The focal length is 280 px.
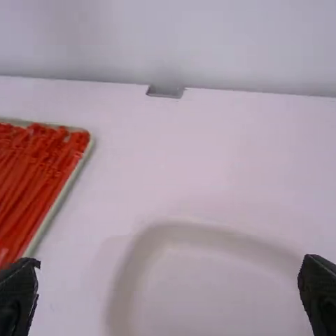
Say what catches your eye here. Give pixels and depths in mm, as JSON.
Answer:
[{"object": "bowl", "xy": [202, 280], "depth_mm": 280}]

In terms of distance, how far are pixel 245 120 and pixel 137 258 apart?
25.9 cm

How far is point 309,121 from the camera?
0.398 meters

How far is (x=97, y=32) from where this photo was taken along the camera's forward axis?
0.471 meters

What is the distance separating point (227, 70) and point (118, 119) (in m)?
0.198

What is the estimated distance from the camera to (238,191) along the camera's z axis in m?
0.342

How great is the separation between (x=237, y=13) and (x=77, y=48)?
29.2 cm

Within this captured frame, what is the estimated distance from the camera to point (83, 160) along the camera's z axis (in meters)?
0.394

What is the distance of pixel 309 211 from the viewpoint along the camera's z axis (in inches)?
12.33

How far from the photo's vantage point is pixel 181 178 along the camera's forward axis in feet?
1.199

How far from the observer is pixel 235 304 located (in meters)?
0.262

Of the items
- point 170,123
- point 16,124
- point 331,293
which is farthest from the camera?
point 16,124

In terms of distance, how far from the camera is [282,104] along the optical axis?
1.402ft

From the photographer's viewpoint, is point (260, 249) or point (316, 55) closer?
point (260, 249)

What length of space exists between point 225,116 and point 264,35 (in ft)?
0.417

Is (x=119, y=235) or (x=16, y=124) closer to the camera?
(x=119, y=235)

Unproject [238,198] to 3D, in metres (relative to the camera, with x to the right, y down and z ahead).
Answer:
(0.087, 0.037, 0.336)

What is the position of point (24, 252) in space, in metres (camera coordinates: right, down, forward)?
(-0.167, 0.098, 0.315)
